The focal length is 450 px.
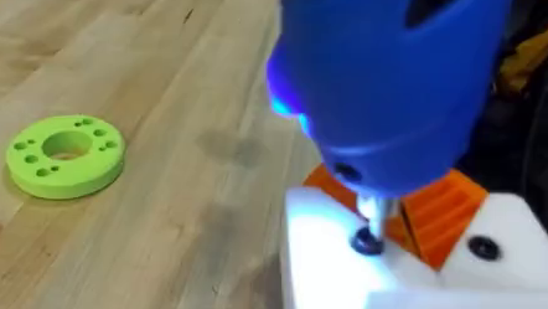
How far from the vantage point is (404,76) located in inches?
3.06

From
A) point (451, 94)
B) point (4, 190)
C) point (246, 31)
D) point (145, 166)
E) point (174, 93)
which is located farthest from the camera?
point (246, 31)

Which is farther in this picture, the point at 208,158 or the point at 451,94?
the point at 208,158

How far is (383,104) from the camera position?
0.267ft

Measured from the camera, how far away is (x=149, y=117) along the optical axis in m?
0.442

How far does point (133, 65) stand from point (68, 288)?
28.6cm

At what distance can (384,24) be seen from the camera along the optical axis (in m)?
0.072

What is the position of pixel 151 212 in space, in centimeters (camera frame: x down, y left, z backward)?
(4.5, 9.5, -35.2)

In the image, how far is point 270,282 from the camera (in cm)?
32.4

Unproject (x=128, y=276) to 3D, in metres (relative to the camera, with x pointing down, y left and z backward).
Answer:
(0.082, 0.099, -0.309)

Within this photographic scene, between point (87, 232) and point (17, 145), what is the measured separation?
0.325 ft

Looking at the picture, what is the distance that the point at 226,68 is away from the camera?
53.7 cm

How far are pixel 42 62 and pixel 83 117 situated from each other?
0.455 feet

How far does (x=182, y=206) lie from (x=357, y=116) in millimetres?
297

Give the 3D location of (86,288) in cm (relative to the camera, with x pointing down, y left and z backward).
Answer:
(8.7, 12.2, -29.6)

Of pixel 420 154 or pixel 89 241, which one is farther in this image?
pixel 89 241

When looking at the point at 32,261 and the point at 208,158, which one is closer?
the point at 32,261

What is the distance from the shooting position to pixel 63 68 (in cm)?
48.2

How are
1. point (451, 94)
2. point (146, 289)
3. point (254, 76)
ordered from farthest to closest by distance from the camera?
point (254, 76), point (146, 289), point (451, 94)

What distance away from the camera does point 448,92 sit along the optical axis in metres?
0.082

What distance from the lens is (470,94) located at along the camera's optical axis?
3.36 inches

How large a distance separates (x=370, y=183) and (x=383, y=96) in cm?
2.4
